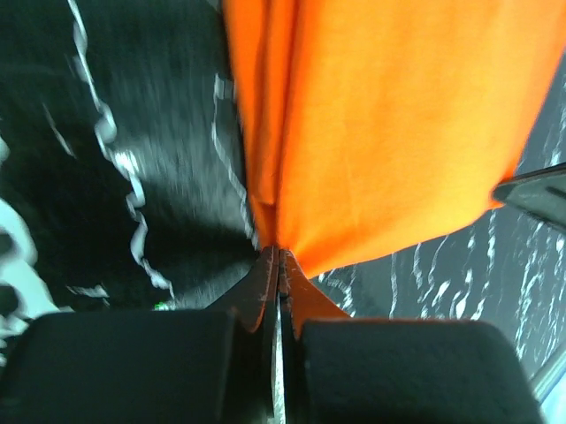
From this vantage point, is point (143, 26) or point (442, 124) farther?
point (442, 124)

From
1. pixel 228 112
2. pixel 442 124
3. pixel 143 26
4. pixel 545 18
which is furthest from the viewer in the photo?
pixel 545 18

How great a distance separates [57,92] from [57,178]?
0.98 inches

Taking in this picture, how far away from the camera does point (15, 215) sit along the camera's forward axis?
0.098 m

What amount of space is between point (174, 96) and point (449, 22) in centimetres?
14.1

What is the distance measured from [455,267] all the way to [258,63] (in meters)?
0.230

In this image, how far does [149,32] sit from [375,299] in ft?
0.608

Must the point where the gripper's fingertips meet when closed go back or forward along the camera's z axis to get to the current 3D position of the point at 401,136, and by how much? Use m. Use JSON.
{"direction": "forward", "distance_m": 0.026}

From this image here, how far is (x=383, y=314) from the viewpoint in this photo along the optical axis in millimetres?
228

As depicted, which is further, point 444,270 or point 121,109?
point 444,270

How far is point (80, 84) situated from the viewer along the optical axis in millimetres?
100

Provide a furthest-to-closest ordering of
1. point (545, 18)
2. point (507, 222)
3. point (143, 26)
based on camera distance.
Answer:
point (507, 222)
point (545, 18)
point (143, 26)

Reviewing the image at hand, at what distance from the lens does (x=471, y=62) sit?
189mm

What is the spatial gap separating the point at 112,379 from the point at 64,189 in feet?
0.306

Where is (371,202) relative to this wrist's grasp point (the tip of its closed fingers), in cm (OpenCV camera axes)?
(4.6, -2.6, 2.5)

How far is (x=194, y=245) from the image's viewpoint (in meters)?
0.134

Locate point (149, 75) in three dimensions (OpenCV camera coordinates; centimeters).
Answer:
(-4.3, -4.5, 11.0)

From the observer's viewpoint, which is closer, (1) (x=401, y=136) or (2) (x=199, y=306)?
(2) (x=199, y=306)

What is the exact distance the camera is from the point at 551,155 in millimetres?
340

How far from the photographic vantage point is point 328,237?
165mm

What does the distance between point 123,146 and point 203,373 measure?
0.094 meters

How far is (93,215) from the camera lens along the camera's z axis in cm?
11.0

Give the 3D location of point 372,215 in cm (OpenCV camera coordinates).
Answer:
(4.5, 0.0, 17.7)

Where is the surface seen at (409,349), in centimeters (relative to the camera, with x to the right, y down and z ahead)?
(1.1, 1.2, 3.2)

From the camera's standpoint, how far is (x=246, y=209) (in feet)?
0.474

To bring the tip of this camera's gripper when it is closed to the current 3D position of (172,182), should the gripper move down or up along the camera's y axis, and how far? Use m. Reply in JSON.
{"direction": "up", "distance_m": 0.031}

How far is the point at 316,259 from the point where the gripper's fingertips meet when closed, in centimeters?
2.3
